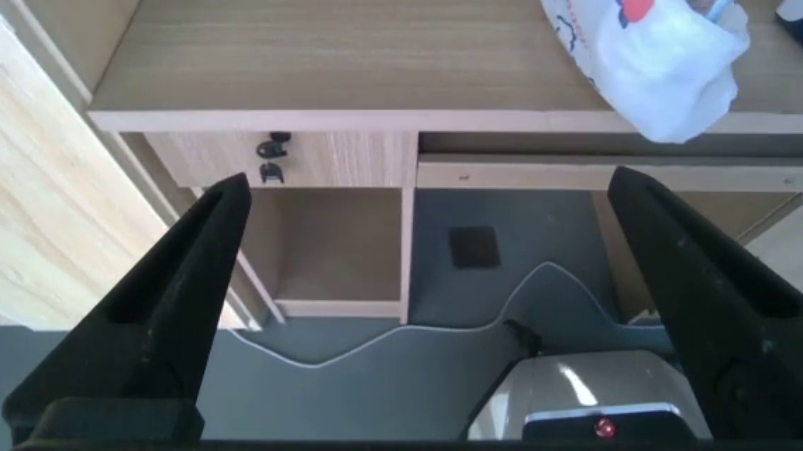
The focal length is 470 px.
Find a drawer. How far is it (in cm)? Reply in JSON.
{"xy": [335, 159], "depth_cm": 51.7}
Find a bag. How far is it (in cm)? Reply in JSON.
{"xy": [652, 54], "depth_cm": 35.2}
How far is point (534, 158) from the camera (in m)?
0.53
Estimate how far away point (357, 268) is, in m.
0.98
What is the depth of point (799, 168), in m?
0.53
